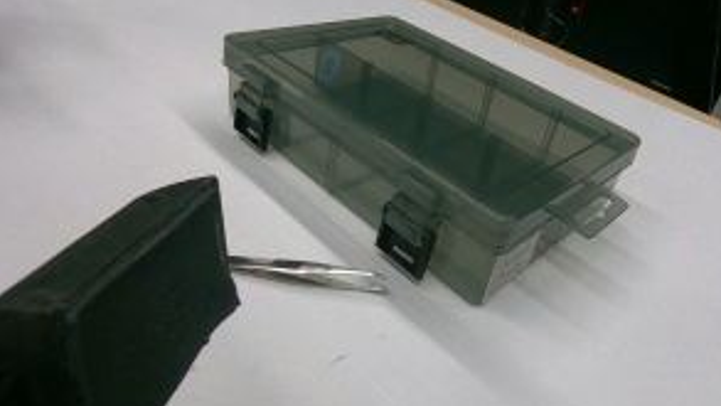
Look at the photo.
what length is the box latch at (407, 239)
1.5 inches
